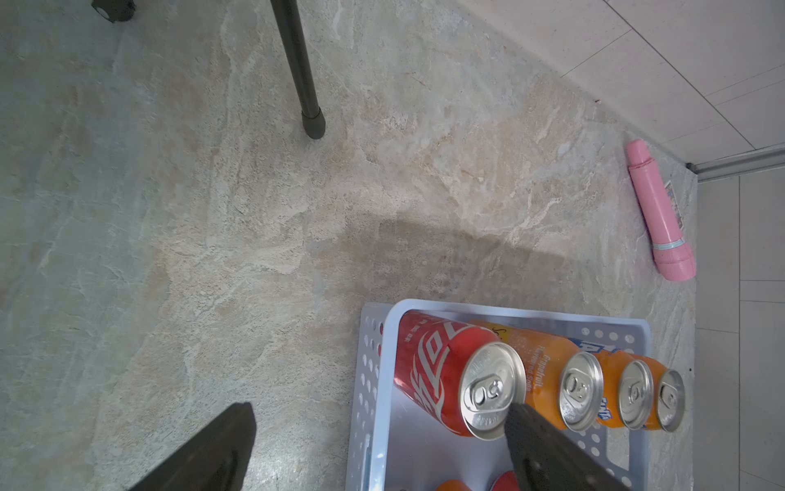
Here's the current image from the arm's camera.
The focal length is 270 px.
Quick one: lateral offset from the jaws to the red Coca-Cola can at x=459, y=372, in cm? Right by 4.4 centimetres
Along the approach direction, how far must the gripper still advance to reach the red Coca-Cola can at x=459, y=372, in cm? Roughly 4.7 centimetres
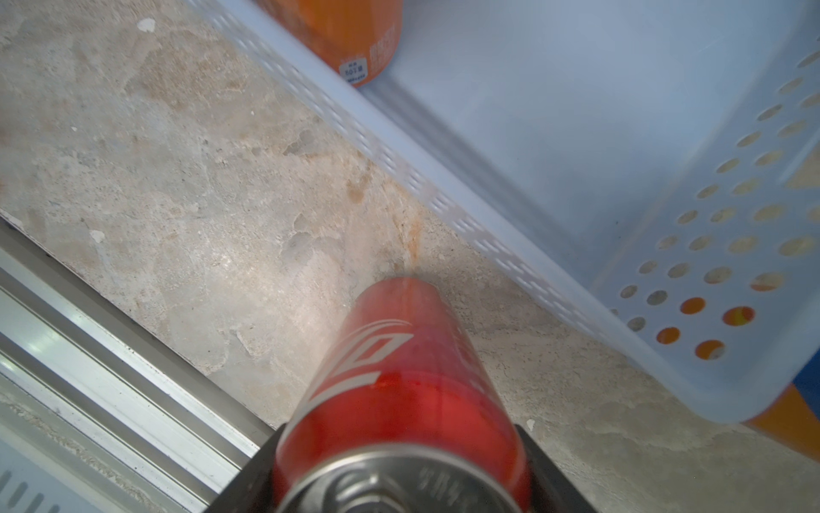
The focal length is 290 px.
Quick one: lateral offset from the jaws to the orange can at x=351, y=30, in cm? Left by 2.0 centimetres
Along the approach direction, how far must the gripper still advance to reach the orange can at x=351, y=30, in cm? Roughly 8.3 centimetres
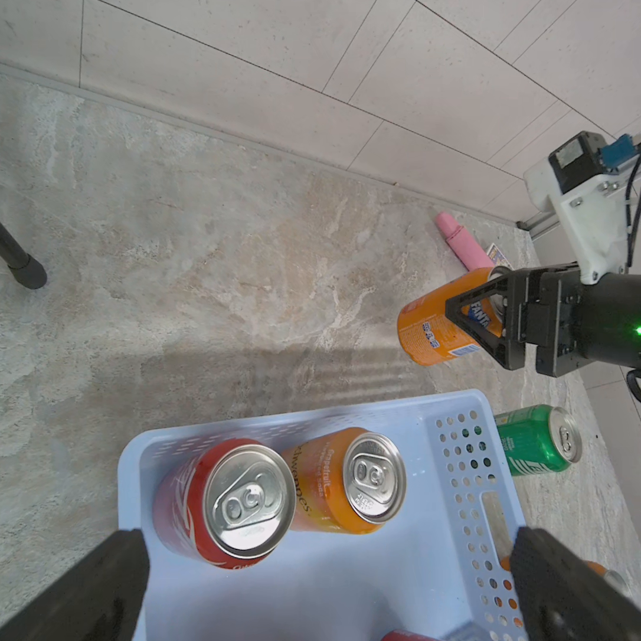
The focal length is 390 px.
Quick one: lateral offset from the jaws to the red Coca-Cola can at x=224, y=504, in cm? Left by 5.5 centimetres
Along the approach direction, how far must the gripper still advance to reach the green aluminium soda can at x=539, y=431, in cm? Roughly 23.7 centimetres
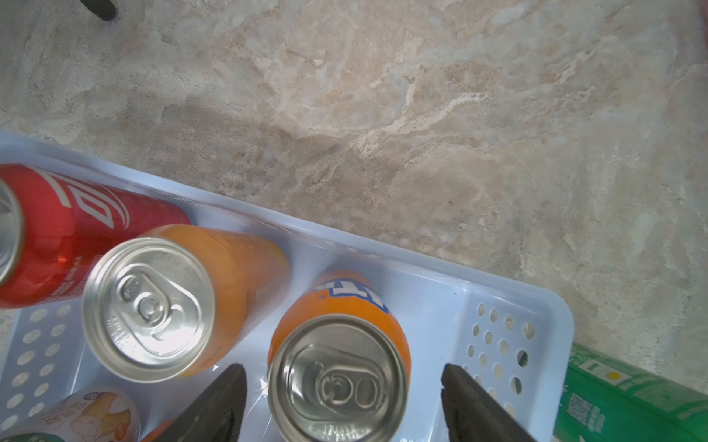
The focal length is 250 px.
Quick one: lateral offset from the jaws to the orange can at x=180, y=290, in cm? Left by 6.8 centimetres
Along the approach direction, how far must the gripper still advance to reach the plain green can at x=620, y=404, in cm? Roughly 1.8 centimetres
